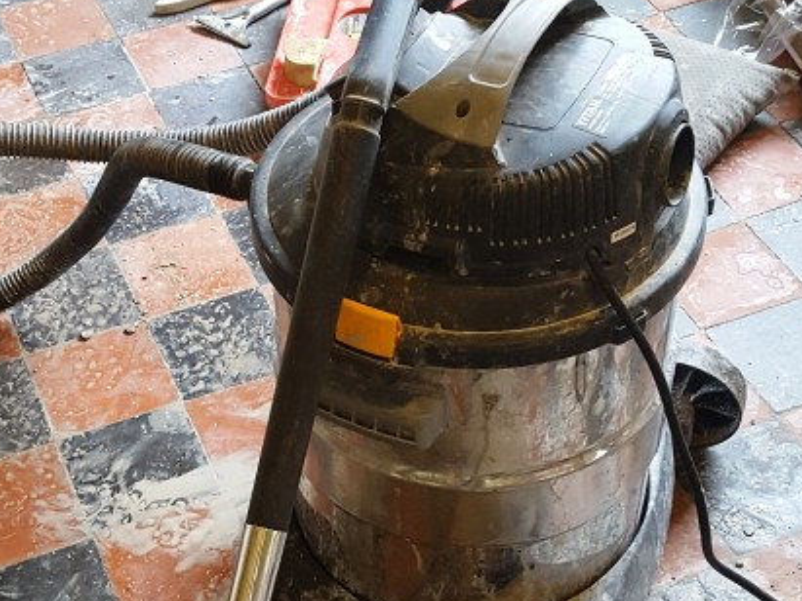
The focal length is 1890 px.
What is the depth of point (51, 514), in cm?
182.8
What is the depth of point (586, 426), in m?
1.521
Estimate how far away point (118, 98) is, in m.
2.250
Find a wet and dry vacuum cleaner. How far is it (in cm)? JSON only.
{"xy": [504, 369], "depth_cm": 143.3}
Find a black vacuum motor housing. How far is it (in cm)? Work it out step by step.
Pixel: (512, 188)
Opposite edges: (272, 276), (687, 120)
Apparent size = √((687 − 272)² + (276 − 120)²) = 443 px
Actual size ≈ 33.1 cm
Depth = focal length × actual size ÷ apparent size = 1890 × 33.1 ÷ 443 = 141.2 cm
